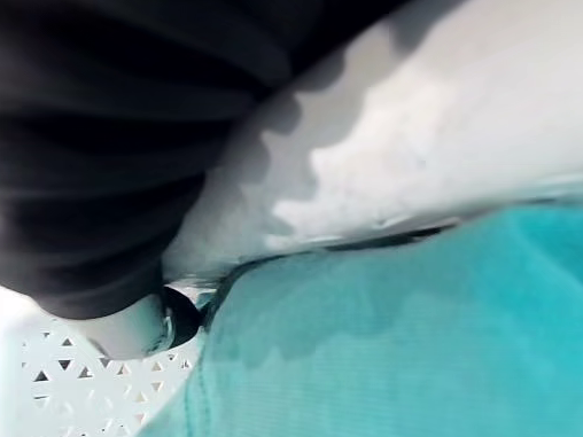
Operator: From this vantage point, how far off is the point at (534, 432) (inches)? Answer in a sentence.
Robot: The z-distance from the camera to the point at (534, 432) is 2.4 in.
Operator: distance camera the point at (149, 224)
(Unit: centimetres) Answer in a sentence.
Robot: From the lens, the point at (149, 224) is about 6.9 cm away.
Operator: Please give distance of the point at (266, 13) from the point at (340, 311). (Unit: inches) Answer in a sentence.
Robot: The Euclidean distance from the point at (266, 13) to the point at (340, 311) measures 2.4 in.
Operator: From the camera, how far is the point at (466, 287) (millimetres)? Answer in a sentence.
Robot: Along the camera's viewing axis, the point at (466, 287) is 67 mm out.
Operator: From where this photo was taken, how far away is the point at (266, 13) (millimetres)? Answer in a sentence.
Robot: The camera is separated from the point at (266, 13) by 47 mm.
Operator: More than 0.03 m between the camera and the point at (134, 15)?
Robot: Yes.
